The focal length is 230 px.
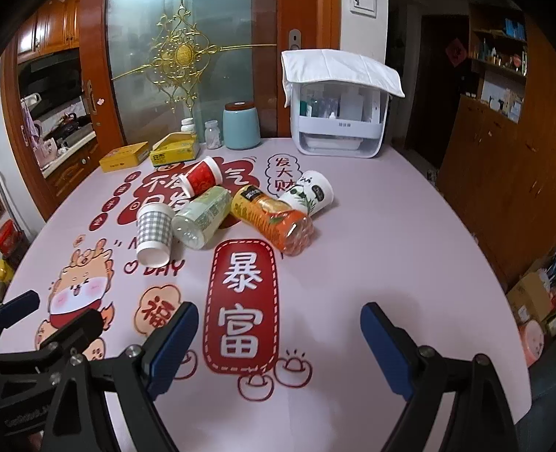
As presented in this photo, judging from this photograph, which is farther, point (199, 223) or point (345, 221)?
point (345, 221)

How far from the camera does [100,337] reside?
0.215 metres

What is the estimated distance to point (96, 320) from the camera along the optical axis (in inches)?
3.77

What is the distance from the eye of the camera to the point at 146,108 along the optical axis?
0.638 meters

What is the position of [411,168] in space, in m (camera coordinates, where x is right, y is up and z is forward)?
(0.403, 0.181, 0.582)

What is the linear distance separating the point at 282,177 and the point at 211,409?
46.2 centimetres

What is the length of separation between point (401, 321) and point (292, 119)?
554 millimetres

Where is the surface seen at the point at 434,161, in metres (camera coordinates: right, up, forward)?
(1.867, 0.809, 2.137)

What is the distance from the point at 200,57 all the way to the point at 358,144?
57.1cm

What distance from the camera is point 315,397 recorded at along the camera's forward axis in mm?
185

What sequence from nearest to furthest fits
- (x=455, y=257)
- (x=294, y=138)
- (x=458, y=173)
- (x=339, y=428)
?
(x=339, y=428), (x=455, y=257), (x=294, y=138), (x=458, y=173)

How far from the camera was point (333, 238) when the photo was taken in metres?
0.363

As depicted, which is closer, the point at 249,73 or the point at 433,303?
the point at 433,303

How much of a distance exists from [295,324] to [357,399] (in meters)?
0.120

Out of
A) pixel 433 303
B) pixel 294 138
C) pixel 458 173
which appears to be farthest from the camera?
pixel 458 173

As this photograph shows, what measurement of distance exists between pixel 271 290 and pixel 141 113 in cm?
79.6

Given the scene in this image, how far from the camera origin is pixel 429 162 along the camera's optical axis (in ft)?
7.634

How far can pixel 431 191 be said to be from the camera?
0.491 m

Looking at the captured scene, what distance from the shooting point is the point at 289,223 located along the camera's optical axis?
0.299 m

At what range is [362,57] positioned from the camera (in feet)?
1.407

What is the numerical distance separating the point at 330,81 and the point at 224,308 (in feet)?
1.633

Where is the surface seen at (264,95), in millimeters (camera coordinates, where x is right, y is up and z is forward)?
(-45, 437, 660)
